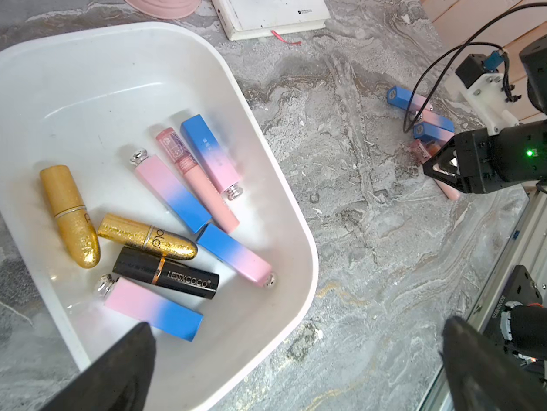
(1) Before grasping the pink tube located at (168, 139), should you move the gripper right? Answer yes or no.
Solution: No.
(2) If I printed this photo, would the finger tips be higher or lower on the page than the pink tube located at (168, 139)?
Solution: Lower.
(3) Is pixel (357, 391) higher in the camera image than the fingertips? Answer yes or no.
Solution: No.
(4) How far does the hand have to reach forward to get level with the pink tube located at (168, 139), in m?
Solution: 0.178
